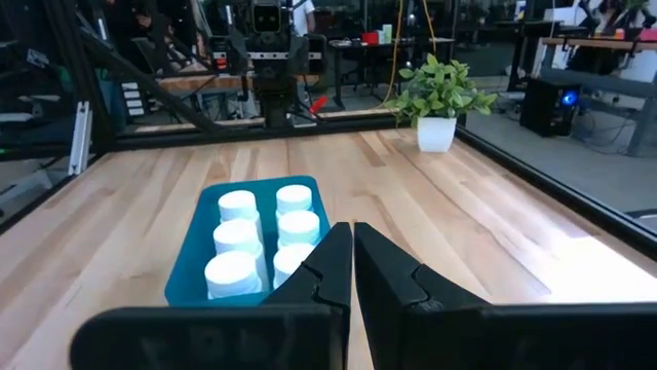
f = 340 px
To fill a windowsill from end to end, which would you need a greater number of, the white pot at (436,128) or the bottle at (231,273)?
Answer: the bottle
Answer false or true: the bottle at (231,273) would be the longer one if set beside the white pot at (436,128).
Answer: false
